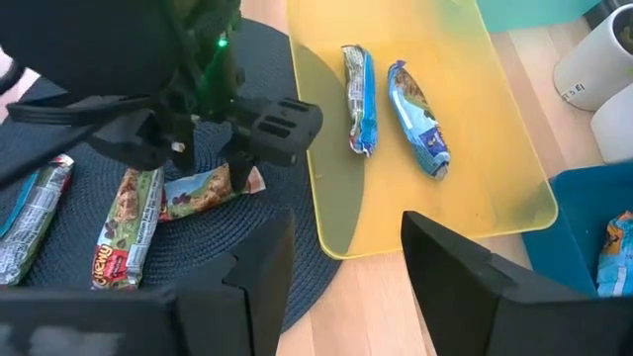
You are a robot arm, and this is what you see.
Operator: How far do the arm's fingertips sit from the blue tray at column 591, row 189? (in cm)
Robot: 31.5 cm
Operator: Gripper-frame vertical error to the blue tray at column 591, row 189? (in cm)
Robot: 6.1 cm down
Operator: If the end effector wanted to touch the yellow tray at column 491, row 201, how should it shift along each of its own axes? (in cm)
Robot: 15.7 cm right; 7.4 cm down; 18.5 cm forward
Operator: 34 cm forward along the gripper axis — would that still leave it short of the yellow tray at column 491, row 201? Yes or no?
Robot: no
